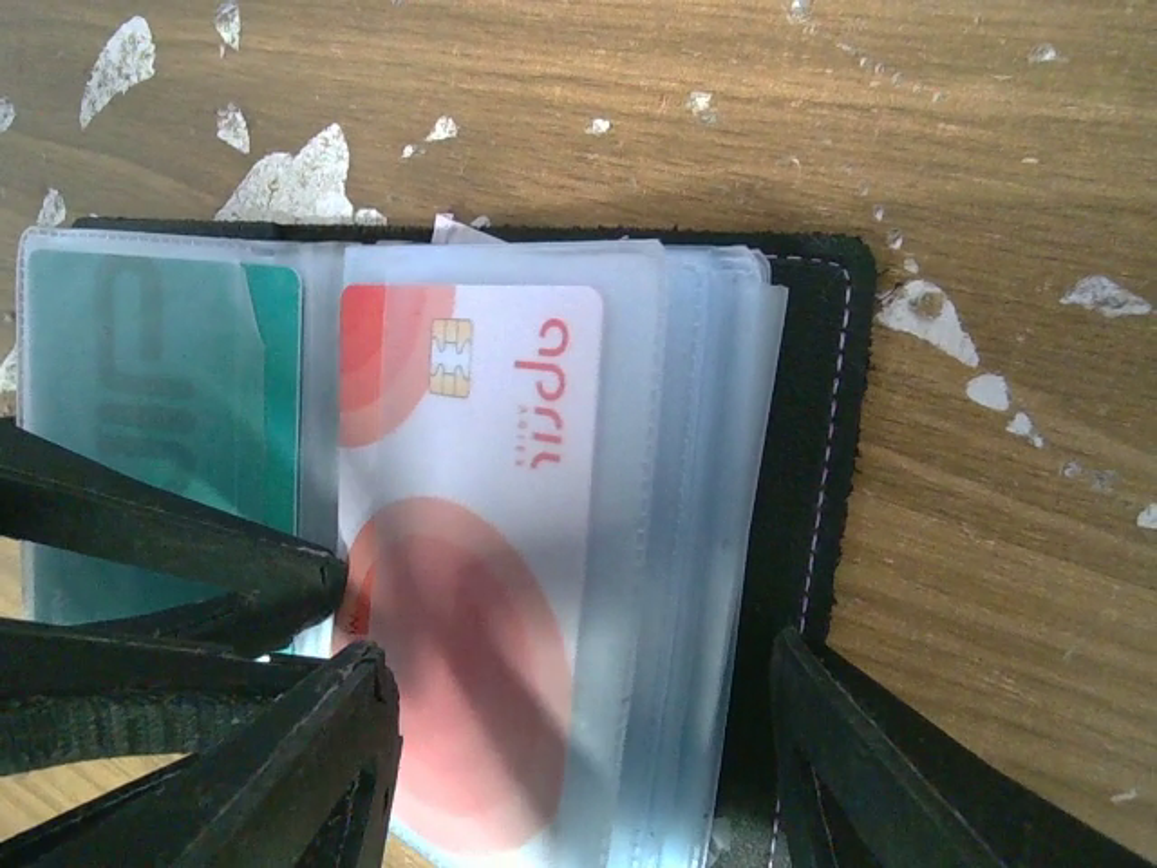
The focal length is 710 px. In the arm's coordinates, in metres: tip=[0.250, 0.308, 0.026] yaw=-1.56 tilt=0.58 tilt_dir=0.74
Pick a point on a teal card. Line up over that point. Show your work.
Teal card: at (163, 371)
Spot straight below the gripper: (585, 679)
Gap right in the image ≈ -0.078 m
Gap up in the image ≈ 0.044 m
Image right, in the arm's axes = (cos(yaw), sin(yaw)) = (cos(-1.56), sin(-1.56)) = (0.011, -1.000)
Image up, in the arm's axes = (-sin(yaw), cos(yaw)) = (1.000, 0.011)
Move = gap right × image right + gap up × image up = -0.078 × (0.011, -1.000) + 0.044 × (1.000, 0.011) = (0.043, 0.078) m
New position = tip + move = (0.250, 0.308) + (0.043, 0.078) = (0.293, 0.386) m
Distance to move = √(0.043² + 0.078²) = 0.089 m
Lined up already (within 0.02 m)? 0.089 ≥ 0.02, so no
